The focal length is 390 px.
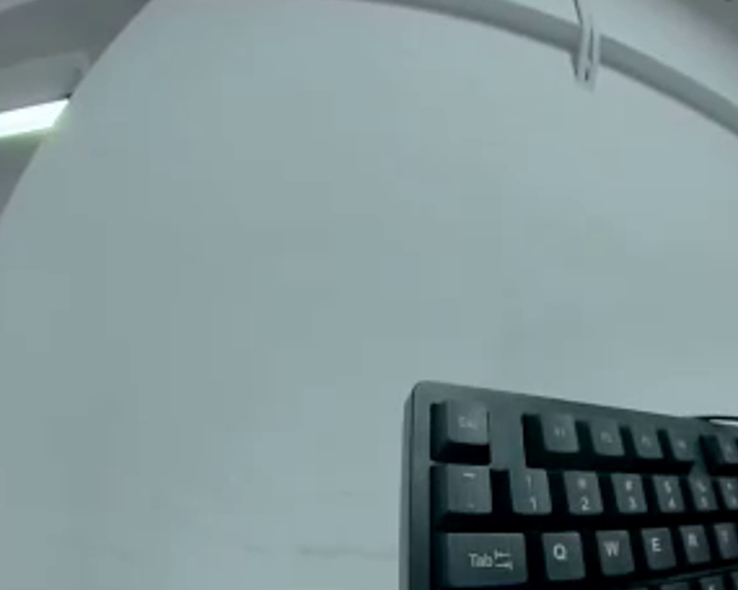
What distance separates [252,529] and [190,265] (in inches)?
14.61

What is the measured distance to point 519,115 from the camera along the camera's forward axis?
736 millimetres

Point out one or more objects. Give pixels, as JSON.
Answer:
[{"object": "keyboard", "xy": [710, 524]}]

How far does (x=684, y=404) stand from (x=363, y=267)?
566 millimetres

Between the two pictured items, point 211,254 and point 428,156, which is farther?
point 428,156

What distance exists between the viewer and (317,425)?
0.494 m

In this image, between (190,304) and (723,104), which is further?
(723,104)

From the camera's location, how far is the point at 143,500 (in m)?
0.460

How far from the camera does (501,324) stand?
548mm

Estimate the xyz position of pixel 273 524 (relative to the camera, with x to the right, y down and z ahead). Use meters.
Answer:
(-0.134, 0.272, 0.444)

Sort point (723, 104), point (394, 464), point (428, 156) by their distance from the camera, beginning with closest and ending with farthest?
point (394, 464), point (428, 156), point (723, 104)

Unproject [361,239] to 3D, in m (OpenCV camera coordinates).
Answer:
(-0.012, -0.081, 0.605)

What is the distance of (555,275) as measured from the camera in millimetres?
585

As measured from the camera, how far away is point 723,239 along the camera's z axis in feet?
2.112

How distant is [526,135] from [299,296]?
0.508 metres

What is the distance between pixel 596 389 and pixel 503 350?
6.30 inches

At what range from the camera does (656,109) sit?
80.1 cm

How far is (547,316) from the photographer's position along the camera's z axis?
21.81 inches
